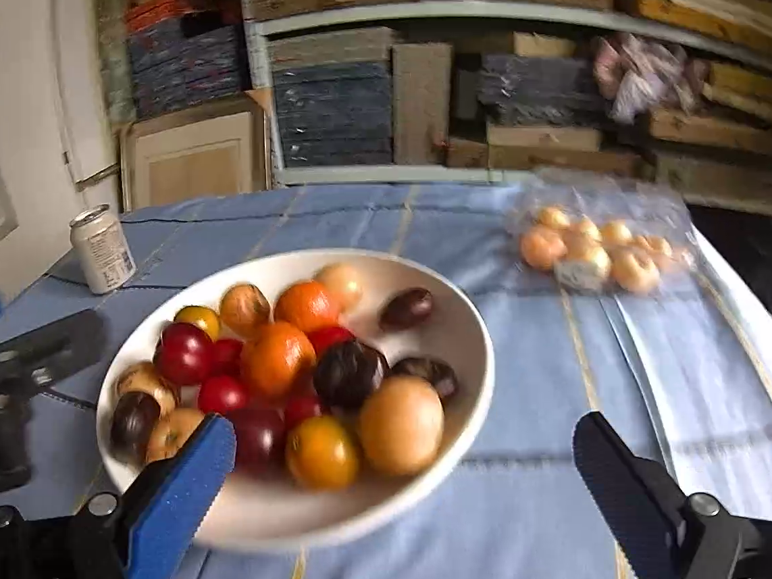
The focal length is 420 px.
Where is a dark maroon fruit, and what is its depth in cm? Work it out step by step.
Location: (350, 370)
Edges: (328, 407), (367, 345)
Apparent size = sqrt((367 - 328)**2 + (407 - 345)**2) = 73 px
Actual size ~ 3.9 cm
Distance from the camera = focal length * actual size / apparent size = 420 * 3.9 / 73 = 22.4 cm
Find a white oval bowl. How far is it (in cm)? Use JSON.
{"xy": [253, 513], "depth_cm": 18.3}
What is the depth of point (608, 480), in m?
0.08
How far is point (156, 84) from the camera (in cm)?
122.8
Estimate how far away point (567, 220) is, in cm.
37.8
